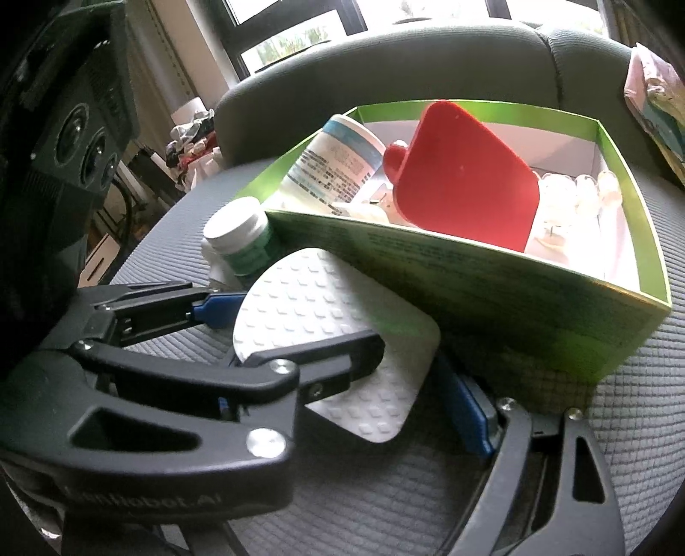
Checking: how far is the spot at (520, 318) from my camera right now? About 93mm.
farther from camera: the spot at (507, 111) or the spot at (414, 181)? The spot at (507, 111).
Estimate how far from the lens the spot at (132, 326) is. About 86mm.
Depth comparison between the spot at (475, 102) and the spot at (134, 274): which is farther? The spot at (134, 274).
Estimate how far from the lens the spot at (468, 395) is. About 80mm.
